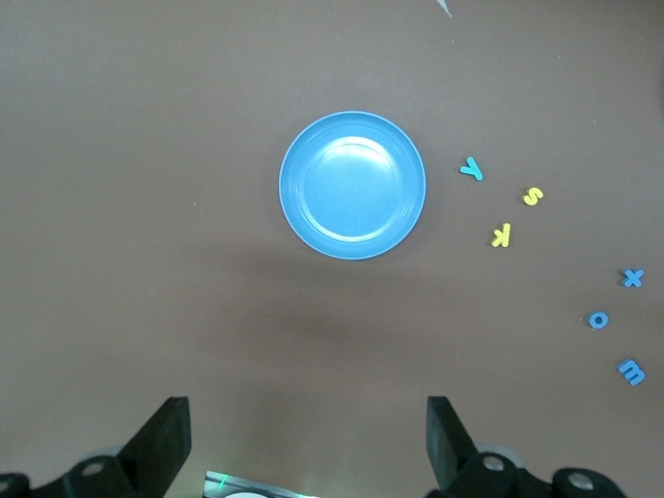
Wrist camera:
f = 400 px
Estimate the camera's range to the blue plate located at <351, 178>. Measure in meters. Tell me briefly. 0.555 m.
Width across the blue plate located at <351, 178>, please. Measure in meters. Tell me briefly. Approximately 0.196 m.
